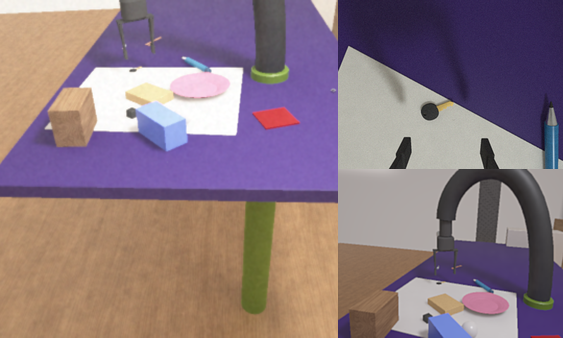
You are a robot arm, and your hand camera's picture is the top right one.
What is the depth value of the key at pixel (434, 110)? 18.0 centimetres
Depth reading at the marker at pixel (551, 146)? 18.4 centimetres
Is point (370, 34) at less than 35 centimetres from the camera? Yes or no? yes
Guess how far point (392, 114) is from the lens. 18.3 centimetres
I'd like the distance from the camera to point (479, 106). 18.5 centimetres
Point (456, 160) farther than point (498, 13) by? 4.0 centimetres
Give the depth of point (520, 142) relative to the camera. 19.7 centimetres
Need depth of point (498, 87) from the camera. 18.0 centimetres
